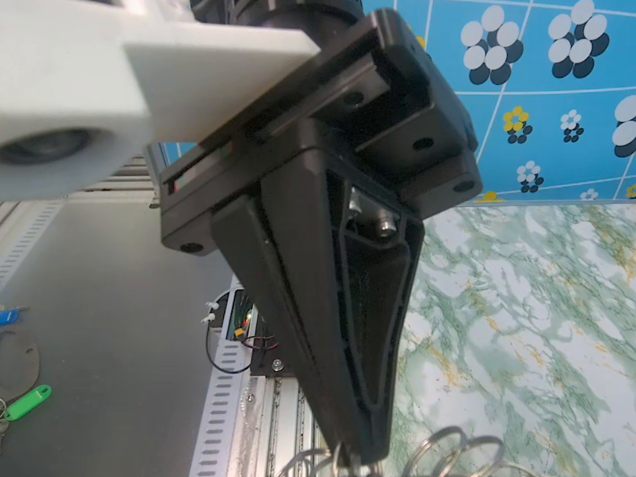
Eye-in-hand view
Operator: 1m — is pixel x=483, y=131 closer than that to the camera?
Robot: Yes.
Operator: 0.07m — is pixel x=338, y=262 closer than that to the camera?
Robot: No.
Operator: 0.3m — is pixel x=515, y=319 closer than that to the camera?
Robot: No.
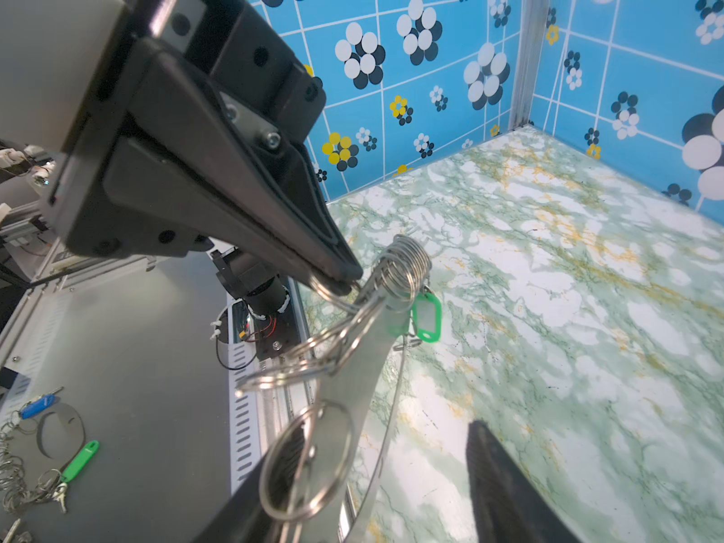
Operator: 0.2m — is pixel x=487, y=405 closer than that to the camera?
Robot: No.
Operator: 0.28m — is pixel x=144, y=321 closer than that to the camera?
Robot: No.
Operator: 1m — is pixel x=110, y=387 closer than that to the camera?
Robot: Yes.
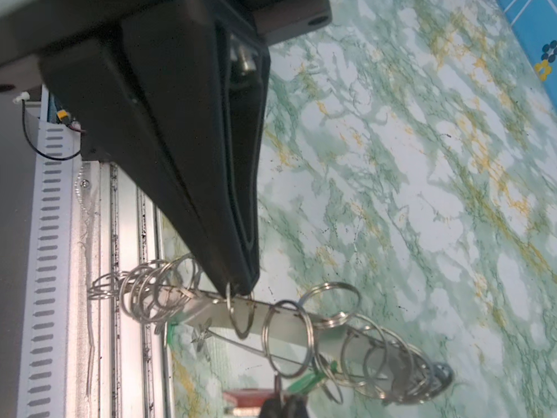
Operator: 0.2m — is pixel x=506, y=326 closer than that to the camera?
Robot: No.
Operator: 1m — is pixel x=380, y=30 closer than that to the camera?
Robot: Yes.
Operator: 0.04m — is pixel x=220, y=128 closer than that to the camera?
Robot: No.
